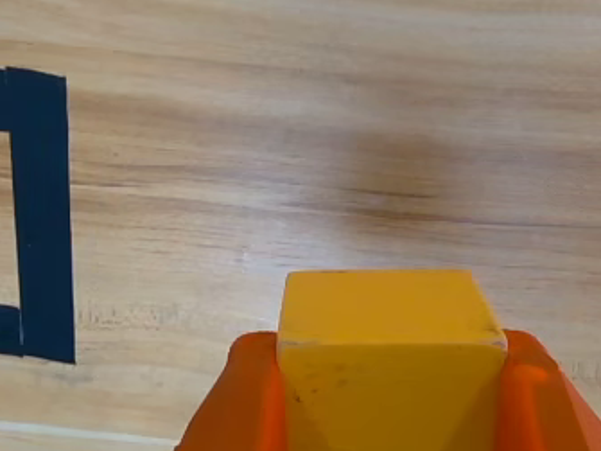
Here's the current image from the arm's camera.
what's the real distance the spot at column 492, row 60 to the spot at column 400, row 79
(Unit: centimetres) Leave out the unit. 2.9
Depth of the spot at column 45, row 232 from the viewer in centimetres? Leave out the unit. 25.4
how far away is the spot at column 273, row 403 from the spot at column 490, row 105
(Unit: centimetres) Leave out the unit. 14.3
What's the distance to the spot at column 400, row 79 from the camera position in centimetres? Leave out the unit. 22.9
